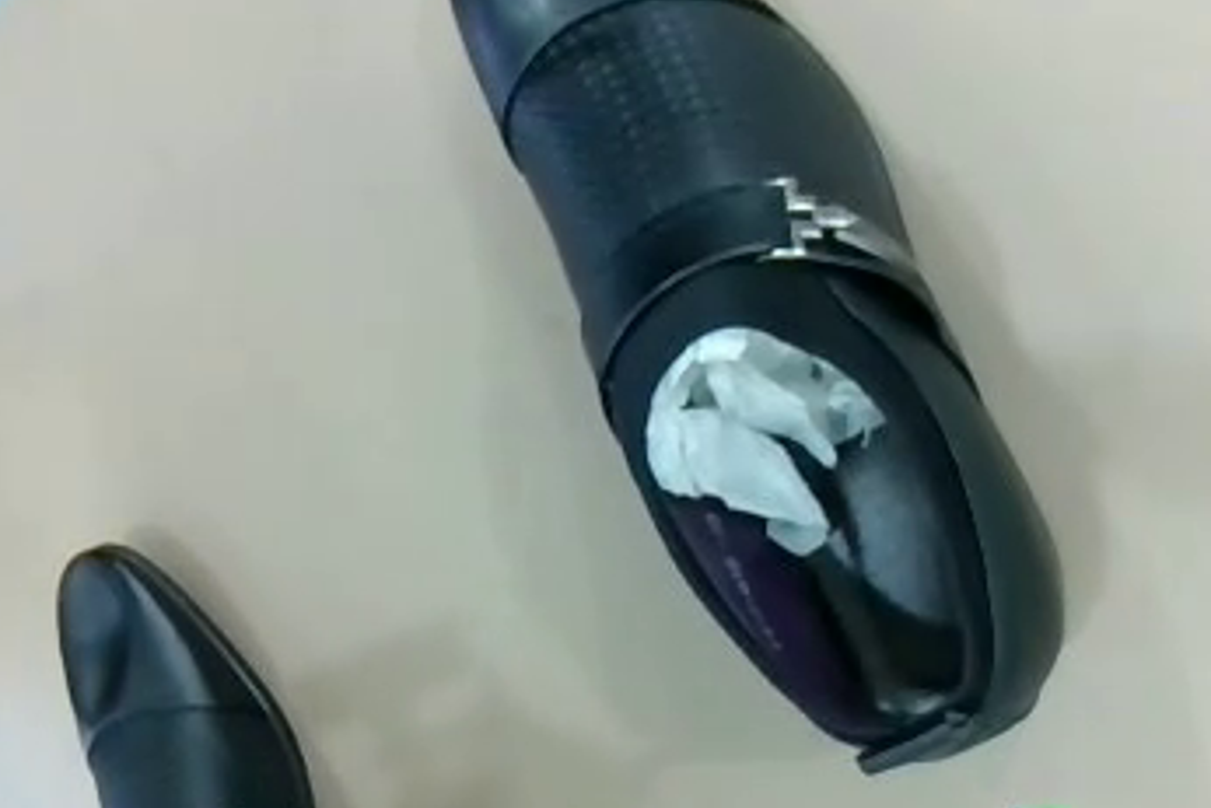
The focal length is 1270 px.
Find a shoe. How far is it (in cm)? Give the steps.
Location: (852, 522)
Endpoints: (596, 372), (907, 236)
Size in the image = √((907 − 596)² + (372 − 236)²) = 339 px
Real size ≈ 7.9 cm
Distance = focal length × real size / size in the image = 1270 × 7.9 / 339 = 29.6 cm
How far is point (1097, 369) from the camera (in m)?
0.33
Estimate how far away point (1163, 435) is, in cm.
32.7
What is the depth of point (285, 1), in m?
0.41
